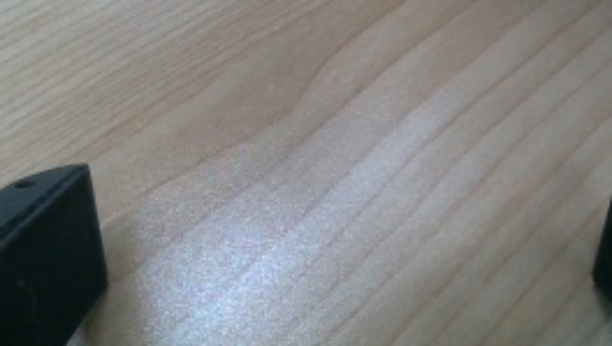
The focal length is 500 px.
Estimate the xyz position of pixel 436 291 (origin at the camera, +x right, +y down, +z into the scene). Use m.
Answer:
(0.026, 0.023, 0.098)

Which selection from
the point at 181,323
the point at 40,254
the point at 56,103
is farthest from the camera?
the point at 56,103

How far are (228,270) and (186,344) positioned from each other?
0.016m

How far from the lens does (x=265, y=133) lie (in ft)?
0.370

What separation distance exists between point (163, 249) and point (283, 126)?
37 mm

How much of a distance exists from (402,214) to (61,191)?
0.064 metres

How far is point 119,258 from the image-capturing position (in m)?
0.101

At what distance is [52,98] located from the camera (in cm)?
11.7

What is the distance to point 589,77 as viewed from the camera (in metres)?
0.118

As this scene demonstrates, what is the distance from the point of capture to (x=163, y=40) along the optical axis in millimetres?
123

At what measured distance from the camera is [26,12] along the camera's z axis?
0.416 ft

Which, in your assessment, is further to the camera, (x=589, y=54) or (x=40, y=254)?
(x=589, y=54)

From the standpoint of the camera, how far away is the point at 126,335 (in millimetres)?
95

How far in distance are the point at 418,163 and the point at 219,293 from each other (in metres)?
0.050

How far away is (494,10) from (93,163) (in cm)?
10.2

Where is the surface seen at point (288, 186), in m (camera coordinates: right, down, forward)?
(-0.004, 0.003, 0.107)

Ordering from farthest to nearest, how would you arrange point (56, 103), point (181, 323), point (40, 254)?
point (56, 103)
point (181, 323)
point (40, 254)

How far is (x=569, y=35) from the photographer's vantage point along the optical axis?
0.123 meters

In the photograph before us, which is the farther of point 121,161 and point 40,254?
point 121,161

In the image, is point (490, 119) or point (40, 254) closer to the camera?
point (40, 254)

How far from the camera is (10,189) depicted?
0.076 meters

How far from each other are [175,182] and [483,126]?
0.227 ft

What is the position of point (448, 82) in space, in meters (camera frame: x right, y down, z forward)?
(0.033, -0.021, 0.118)
